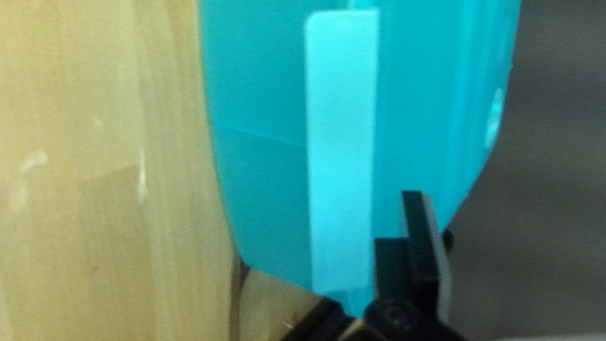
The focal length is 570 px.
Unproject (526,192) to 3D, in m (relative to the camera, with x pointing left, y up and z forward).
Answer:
(-0.236, -0.023, 0.572)

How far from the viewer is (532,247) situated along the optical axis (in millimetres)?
584

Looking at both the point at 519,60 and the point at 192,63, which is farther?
the point at 519,60

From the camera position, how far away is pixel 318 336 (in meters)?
0.35

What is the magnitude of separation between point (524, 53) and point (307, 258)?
0.42m

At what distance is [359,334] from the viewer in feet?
0.34

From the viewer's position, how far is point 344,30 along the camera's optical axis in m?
0.17

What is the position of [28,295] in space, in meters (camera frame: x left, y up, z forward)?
(0.081, -0.037, 0.175)

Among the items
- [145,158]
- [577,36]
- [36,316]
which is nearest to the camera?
[36,316]

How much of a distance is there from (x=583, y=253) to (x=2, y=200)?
550mm

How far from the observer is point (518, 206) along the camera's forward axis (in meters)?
0.58

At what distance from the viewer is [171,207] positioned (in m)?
0.22

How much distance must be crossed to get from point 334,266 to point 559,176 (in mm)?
430

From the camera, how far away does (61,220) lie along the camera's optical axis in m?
0.18

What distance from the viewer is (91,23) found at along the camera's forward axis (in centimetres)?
17.4

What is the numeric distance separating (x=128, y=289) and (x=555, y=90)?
0.47m

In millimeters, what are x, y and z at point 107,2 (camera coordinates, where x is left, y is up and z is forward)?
(57, 49, 178)

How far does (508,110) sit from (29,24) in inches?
19.41

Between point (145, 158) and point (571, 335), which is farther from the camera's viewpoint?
point (571, 335)

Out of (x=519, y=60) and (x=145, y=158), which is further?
(x=519, y=60)

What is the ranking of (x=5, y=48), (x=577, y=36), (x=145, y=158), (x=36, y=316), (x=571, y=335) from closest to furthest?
(x=5, y=48), (x=36, y=316), (x=145, y=158), (x=577, y=36), (x=571, y=335)

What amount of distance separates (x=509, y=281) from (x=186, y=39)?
509 mm

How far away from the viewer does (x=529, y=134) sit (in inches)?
21.95
